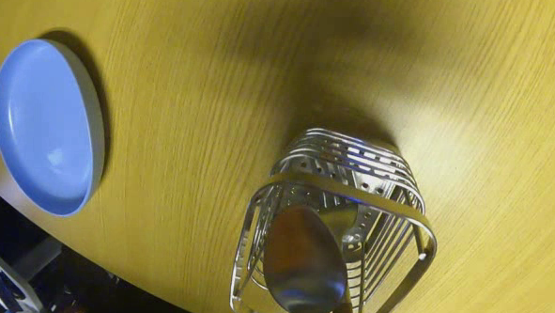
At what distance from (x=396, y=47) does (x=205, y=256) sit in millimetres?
254

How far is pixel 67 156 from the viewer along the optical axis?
275mm

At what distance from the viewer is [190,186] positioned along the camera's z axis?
0.809 ft

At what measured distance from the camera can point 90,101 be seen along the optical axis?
22.0 cm

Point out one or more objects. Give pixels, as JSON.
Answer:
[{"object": "round blue plate", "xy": [43, 127]}, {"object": "shiny metal spoon", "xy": [304, 265]}, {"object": "silver wire cutlery holder", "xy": [342, 230]}]

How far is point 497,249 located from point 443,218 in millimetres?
63

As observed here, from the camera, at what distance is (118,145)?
25.3 centimetres

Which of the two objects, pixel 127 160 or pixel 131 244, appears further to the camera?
pixel 131 244

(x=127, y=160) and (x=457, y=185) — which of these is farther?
(x=127, y=160)

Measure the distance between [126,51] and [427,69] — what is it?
0.22 metres

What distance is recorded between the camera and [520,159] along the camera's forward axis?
162 millimetres

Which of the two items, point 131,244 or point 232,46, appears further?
point 131,244

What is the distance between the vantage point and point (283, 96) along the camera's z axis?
0.20 meters

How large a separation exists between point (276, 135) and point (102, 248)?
28.2 cm

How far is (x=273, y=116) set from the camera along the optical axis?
0.21 metres

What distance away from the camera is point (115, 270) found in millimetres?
333

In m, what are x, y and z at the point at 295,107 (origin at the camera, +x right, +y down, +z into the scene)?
(0.011, -0.037, 0.200)

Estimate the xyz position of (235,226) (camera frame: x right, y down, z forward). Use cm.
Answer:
(-3.6, 6.6, 24.8)
